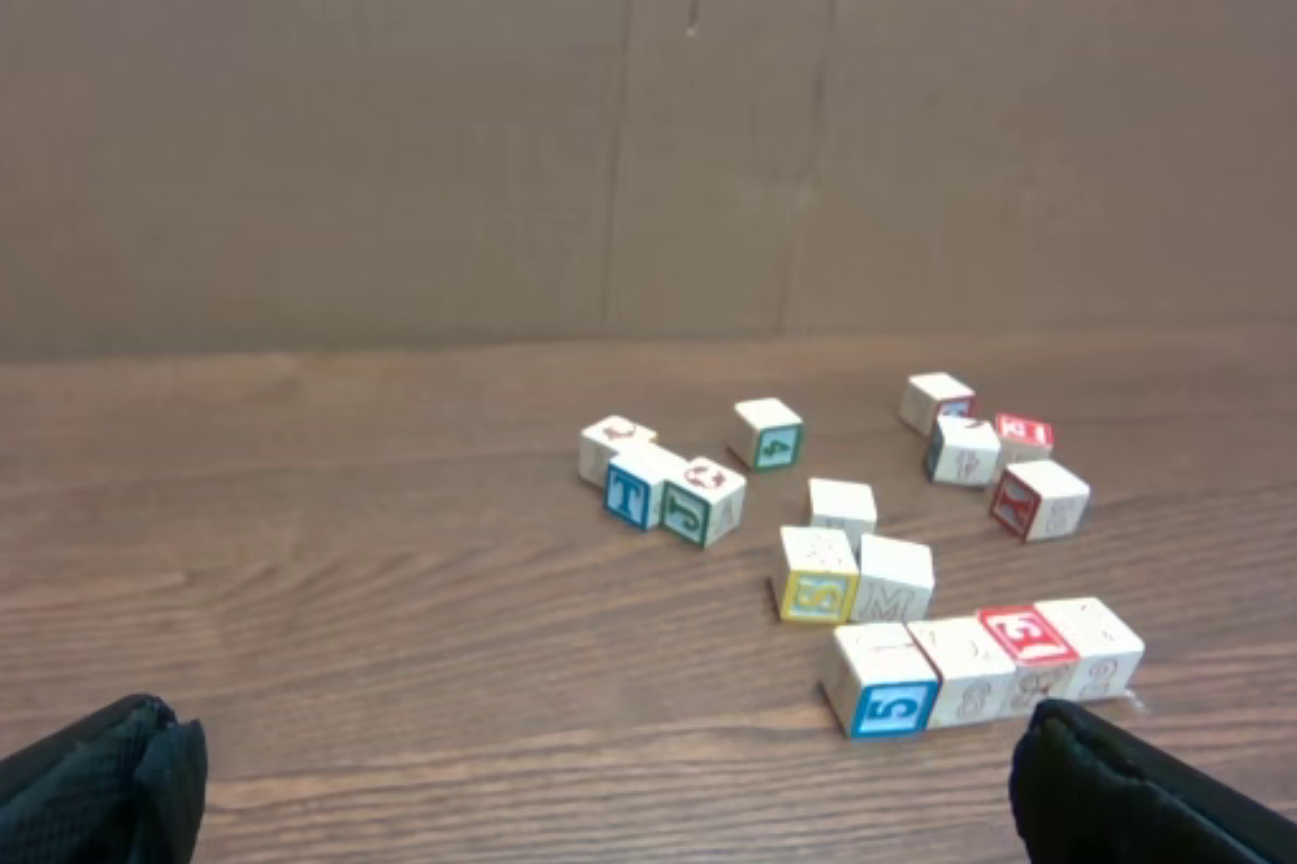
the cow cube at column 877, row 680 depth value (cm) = 29.9
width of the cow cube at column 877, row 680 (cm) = 4.1
